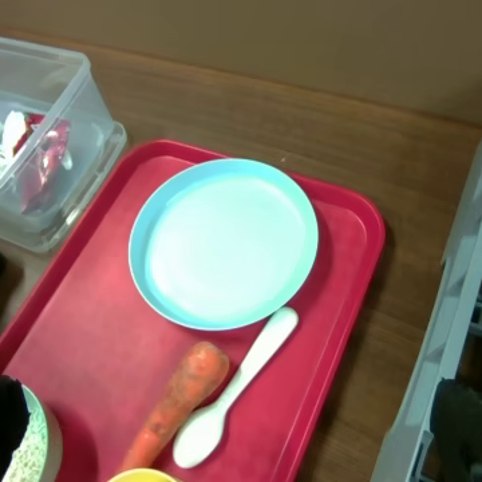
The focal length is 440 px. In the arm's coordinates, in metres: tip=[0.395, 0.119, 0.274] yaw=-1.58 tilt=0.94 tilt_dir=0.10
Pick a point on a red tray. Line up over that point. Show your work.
Red tray: at (89, 347)
Going straight down, the gripper lands at: (282, 456)
Offset right in the image ≈ -0.177 m
Offset up in the image ≈ 0.093 m
Image right, in the arm's axes = (cos(yaw), sin(yaw)) = (cos(-1.58), sin(-1.58)) = (-0.009, -1.000)
Image up, in the arm's axes = (-sin(yaw), cos(yaw)) = (1.000, -0.009)
Move = offset right × image right + offset up × image up = -0.177 × (-0.009, -1.000) + 0.093 × (1.000, -0.009) = (0.095, 0.176) m
New position = tip + move = (0.395, 0.119) + (0.095, 0.176) = (0.490, 0.295) m
Length of the move = √(0.095² + 0.176²) = 0.200 m
Lined up before the move (within 0.02 m)? 0.200 ≥ 0.02, so no
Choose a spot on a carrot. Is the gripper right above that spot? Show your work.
Carrot: at (201, 370)
Going straight down, the gripper lands at: (282, 456)
Offset right in the image ≈ -0.059 m
Offset up in the image ≈ 0.060 m
Image right, in the arm's axes = (cos(yaw), sin(yaw)) = (cos(-1.58), sin(-1.58)) = (-0.009, -1.000)
Image up, in the arm's axes = (-sin(yaw), cos(yaw)) = (1.000, -0.009)
Move = offset right × image right + offset up × image up = -0.059 × (-0.009, -1.000) + 0.060 × (1.000, -0.009) = (0.061, 0.058) m
New position = tip + move = (0.395, 0.119) + (0.061, 0.058) = (0.456, 0.177) m
Length of the move = √(0.061² + 0.058²) = 0.084 m
Lined up (within 0.02 m)? 0.084 ≥ 0.02, so no
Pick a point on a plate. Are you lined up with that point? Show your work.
Plate: at (225, 233)
Going straight down, the gripper lands at: (282, 456)
Offset right in the image ≈ -0.045 m
Offset up in the image ≈ 0.202 m
Image right, in the arm's axes = (cos(yaw), sin(yaw)) = (cos(-1.58), sin(-1.58)) = (-0.009, -1.000)
Image up, in the arm's axes = (-sin(yaw), cos(yaw)) = (1.000, -0.009)
Move = offset right × image right + offset up × image up = -0.045 × (-0.009, -1.000) + 0.202 × (1.000, -0.009) = (0.202, 0.043) m
New position = tip + move = (0.395, 0.119) + (0.202, 0.043) = (0.597, 0.162) m
Length of the move = √(0.202² + 0.043²) = 0.207 m
Lined up (within 0.02 m)? 0.207 ≥ 0.02, so no
